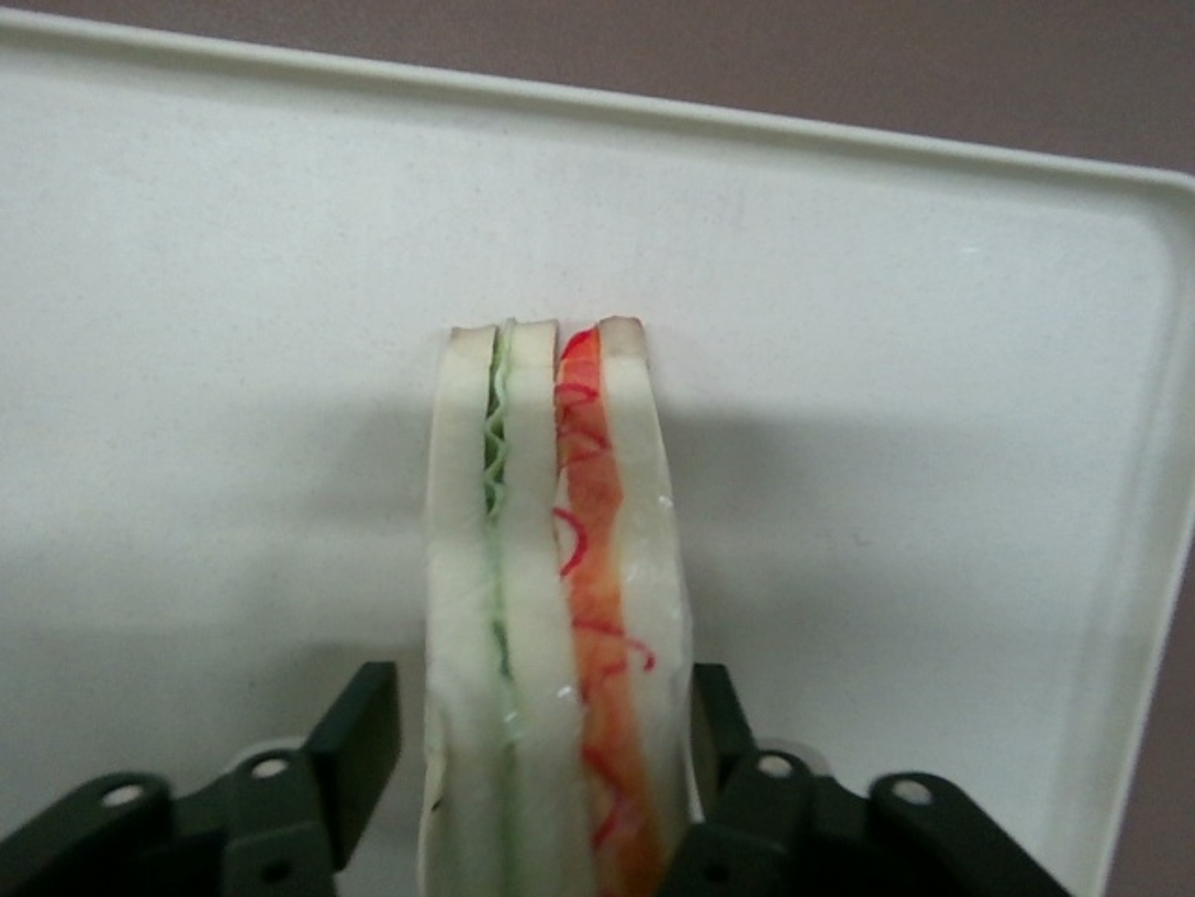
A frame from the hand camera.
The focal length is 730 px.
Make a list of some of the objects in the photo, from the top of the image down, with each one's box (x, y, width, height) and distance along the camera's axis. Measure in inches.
- white plastic tray: [0, 13, 1195, 882], 8.0 in
- wrapped sandwich: [420, 318, 271, 579], 5.1 in

